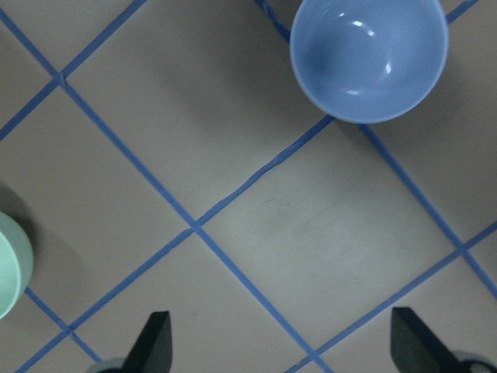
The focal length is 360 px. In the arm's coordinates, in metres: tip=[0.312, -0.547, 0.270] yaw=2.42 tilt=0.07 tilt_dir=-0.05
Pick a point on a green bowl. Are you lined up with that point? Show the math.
Green bowl: pixel (16, 250)
Spot straight below the gripper: (275, 201)
Error right in the image ≈ -0.285 m
Error up in the image ≈ -0.043 m
Image right, in the arm's axes = (cos(yaw), sin(yaw)) = (cos(2.42), sin(2.42)) = (-0.751, 0.661)
Image up, in the arm's axes = (-sin(yaw), cos(yaw)) = (-0.661, -0.751)
Move = error right × image right + error up × image up = -0.285 × (-0.751, 0.661) + (-0.043) × (-0.661, -0.751) = (0.242, -0.156) m
Target = tip + move = (0.312, -0.547) + (0.242, -0.156) = (0.554, -0.703) m
Length of the move = √(0.242² + (-0.156)²) = 0.288 m
Lined up (within 0.02 m)? 0.288 ≥ 0.02, so no
